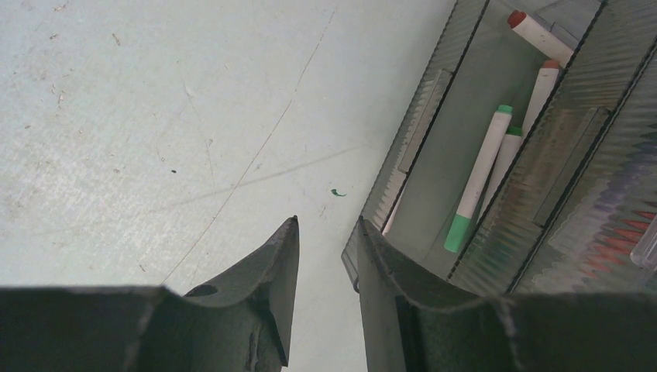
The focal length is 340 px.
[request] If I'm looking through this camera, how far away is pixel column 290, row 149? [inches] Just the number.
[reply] 10.0
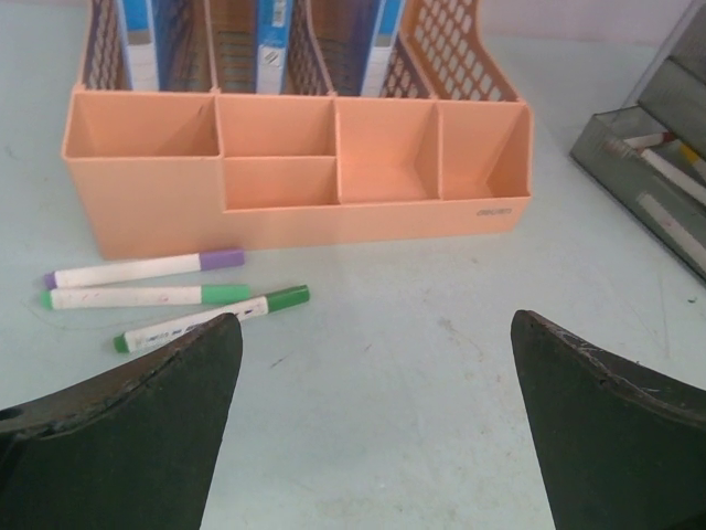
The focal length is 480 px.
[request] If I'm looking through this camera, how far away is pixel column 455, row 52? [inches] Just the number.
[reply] 18.7
